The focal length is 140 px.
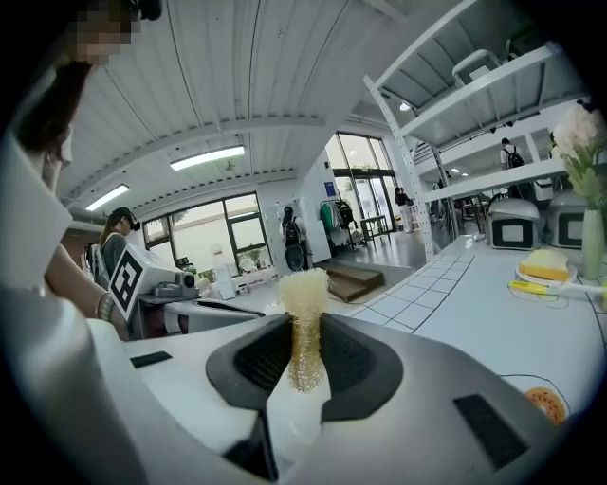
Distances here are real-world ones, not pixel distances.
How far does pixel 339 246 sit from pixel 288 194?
203.6 cm

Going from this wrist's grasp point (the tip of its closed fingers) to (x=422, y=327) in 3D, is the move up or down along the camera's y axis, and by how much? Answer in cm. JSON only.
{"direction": "down", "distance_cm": 7.8}

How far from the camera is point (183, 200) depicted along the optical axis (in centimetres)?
303.8

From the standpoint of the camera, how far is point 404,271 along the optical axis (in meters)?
1.551

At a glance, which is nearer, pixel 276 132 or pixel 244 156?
pixel 276 132

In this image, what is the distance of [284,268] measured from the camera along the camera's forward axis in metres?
3.279

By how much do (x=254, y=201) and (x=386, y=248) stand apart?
3.544m

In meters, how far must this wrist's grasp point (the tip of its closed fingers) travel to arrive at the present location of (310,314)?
0.016

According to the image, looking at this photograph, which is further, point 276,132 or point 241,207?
point 241,207

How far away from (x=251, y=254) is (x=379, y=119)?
7.254 m

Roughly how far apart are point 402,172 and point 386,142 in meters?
1.638

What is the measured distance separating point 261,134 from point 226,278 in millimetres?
3017

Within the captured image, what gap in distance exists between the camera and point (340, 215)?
3819mm

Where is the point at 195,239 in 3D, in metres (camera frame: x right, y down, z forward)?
(-2.947, -0.145, 3.252)

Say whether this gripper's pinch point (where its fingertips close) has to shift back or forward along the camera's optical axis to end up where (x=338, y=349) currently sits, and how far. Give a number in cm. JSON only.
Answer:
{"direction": "back", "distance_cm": 3.3}

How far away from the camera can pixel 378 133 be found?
5.070m

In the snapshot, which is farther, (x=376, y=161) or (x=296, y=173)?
(x=376, y=161)

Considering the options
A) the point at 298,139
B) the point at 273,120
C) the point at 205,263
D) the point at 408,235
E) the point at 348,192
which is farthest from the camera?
the point at 348,192

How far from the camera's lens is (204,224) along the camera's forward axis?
3.343 meters

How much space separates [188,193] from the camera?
294.3 centimetres

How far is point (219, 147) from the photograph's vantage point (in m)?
2.038

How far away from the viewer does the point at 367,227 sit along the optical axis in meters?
4.265

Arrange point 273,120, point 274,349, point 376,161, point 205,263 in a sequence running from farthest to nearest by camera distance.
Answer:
1. point 376,161
2. point 205,263
3. point 273,120
4. point 274,349

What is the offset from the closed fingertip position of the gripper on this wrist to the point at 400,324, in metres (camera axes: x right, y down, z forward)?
(0.166, 0.083, 0.093)

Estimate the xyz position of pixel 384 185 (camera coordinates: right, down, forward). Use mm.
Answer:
(3132, -2402, 5125)

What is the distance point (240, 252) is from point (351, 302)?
3035mm

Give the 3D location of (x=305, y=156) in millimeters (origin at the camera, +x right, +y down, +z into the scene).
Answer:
(-23, -2087, 3085)
